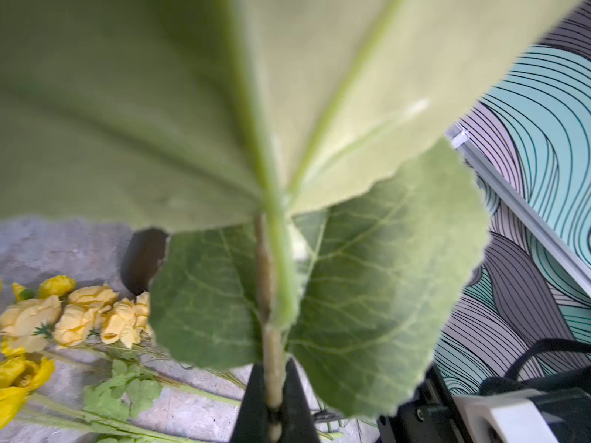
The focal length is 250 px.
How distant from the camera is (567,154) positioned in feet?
1.912

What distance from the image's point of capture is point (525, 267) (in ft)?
2.109

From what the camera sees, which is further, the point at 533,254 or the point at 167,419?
the point at 533,254

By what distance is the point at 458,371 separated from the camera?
752 mm

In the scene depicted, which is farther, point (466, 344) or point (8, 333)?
point (466, 344)

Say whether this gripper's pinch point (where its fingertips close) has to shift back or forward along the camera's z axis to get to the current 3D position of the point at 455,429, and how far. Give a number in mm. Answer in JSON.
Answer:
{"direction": "forward", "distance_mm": 85}

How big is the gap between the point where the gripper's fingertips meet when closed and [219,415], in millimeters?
373

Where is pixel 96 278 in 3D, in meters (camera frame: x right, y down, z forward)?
(-0.321, 0.086, 0.370)

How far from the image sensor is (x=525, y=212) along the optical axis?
61.9 centimetres

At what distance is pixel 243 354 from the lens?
76 mm

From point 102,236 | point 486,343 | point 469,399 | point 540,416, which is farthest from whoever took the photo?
point 486,343

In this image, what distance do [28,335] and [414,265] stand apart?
0.411 meters

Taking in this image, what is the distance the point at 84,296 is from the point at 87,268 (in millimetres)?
68

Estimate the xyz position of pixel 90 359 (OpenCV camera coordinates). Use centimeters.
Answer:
(-28.3, 17.8, 31.3)

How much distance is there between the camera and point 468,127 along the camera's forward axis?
693 mm

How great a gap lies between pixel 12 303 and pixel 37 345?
8.0 centimetres

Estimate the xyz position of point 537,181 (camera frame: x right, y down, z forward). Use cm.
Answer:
(54.3, -8.4, 61.6)

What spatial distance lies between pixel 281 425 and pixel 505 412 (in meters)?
0.126

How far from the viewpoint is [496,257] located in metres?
0.677

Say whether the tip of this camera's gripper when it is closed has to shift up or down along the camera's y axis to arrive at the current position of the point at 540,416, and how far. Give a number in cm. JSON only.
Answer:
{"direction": "down", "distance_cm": 3.1}

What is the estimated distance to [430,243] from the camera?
0.229ft

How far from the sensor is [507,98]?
2.093 ft

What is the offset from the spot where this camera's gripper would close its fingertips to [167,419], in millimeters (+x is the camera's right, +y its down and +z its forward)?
(-172, 208, 235)

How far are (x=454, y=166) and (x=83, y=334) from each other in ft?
1.360

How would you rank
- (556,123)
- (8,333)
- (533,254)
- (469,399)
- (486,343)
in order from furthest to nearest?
(486,343) > (533,254) > (556,123) > (8,333) > (469,399)

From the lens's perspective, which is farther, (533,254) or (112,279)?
(533,254)

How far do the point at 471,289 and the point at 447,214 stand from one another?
0.798 m
